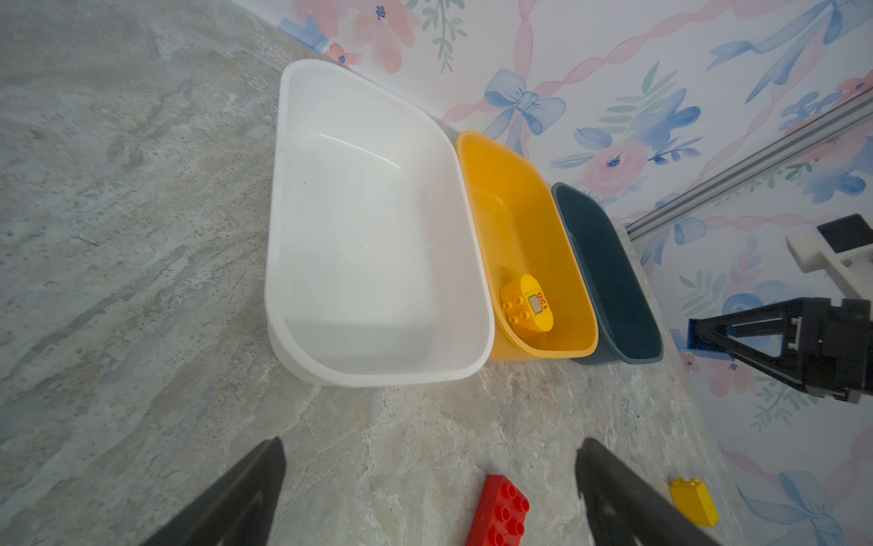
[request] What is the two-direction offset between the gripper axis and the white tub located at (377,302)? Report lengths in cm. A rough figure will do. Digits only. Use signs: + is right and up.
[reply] -4, -5
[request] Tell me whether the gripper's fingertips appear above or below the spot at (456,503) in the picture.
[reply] above
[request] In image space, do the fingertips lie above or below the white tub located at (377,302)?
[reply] below
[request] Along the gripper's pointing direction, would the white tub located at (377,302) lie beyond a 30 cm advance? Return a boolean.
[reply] false
